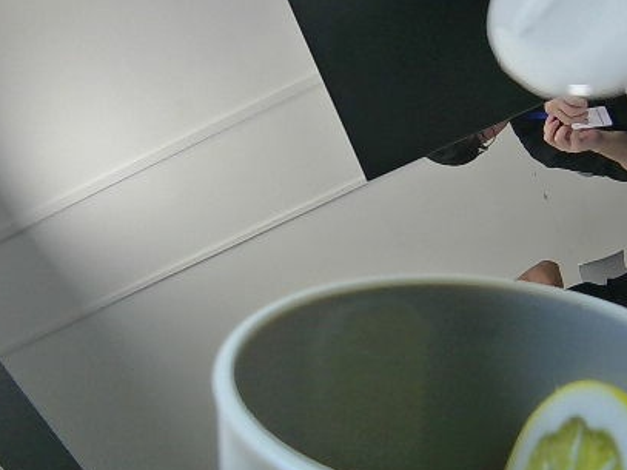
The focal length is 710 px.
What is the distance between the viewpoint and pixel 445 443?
14.8cm

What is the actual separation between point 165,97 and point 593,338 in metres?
2.746

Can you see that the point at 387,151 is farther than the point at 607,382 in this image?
Yes

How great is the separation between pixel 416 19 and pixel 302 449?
64.7cm

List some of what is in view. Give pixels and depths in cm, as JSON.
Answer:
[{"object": "black HUAWEI monitor", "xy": [382, 10], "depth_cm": 72.6}, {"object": "white wall", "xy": [119, 147], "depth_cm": 283.0}]

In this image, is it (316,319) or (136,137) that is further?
(136,137)

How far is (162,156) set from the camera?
2.823 meters

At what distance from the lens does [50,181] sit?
2902mm

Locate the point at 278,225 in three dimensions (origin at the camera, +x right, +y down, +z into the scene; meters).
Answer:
(-0.139, -0.038, 2.855)

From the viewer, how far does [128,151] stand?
283.1cm

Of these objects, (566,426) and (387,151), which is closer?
(566,426)

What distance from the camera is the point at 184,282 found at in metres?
2.972

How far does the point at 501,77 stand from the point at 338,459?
62.7cm

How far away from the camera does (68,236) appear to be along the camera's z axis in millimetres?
2964

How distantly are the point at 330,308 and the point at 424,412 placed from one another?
1.20 inches

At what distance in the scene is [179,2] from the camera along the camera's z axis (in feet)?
8.680

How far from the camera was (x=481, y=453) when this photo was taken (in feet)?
0.486

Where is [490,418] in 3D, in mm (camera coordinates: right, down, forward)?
(37, 38, 148)
